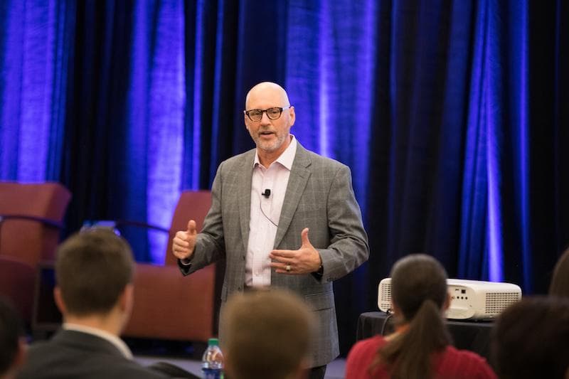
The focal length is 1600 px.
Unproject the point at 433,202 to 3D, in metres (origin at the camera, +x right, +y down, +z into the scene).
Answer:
(0.90, 0.08, 9.63)

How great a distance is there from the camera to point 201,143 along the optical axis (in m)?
11.5

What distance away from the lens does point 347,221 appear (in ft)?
18.3

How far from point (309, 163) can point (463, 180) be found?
158 inches

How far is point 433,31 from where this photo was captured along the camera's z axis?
32.0 ft

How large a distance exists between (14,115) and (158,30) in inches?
53.8

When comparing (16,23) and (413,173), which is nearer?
(413,173)

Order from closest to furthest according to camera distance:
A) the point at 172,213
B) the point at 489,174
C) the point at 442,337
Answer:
the point at 442,337 < the point at 489,174 < the point at 172,213

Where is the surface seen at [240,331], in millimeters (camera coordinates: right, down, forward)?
(-65, 212, 2387)

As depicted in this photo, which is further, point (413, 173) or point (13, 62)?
point (13, 62)

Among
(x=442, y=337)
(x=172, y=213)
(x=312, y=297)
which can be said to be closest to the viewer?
(x=442, y=337)

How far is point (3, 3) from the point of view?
12773 mm

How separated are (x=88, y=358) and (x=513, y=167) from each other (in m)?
6.93

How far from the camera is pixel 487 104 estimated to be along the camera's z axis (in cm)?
964

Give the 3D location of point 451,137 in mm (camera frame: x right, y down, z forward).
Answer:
(1007, -312, 9609)

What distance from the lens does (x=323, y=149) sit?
36.0ft

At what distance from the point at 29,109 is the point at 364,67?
10.4 feet

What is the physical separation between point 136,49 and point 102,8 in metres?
0.42

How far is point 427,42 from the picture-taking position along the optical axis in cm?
977

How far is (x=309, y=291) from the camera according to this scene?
18.2 feet

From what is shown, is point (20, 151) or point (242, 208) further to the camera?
point (20, 151)

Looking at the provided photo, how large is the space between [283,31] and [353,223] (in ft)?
18.9

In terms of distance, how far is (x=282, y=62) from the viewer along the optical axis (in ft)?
36.6
